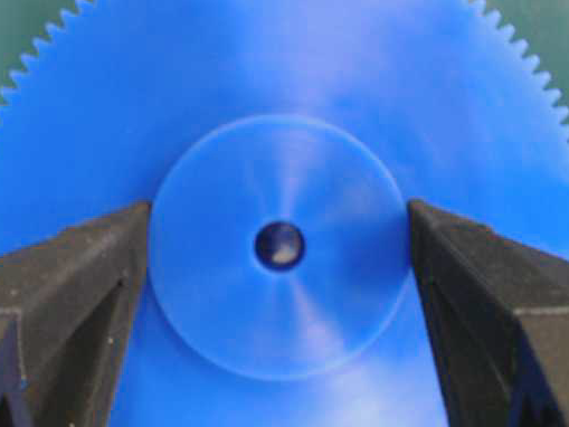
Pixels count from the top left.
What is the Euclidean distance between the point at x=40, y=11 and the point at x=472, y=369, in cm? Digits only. 22.2
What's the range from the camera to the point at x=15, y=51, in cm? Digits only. 27.8
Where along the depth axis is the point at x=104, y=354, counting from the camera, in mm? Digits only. 140
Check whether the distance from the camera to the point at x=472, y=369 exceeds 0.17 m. nope
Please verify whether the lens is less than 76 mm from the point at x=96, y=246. nope
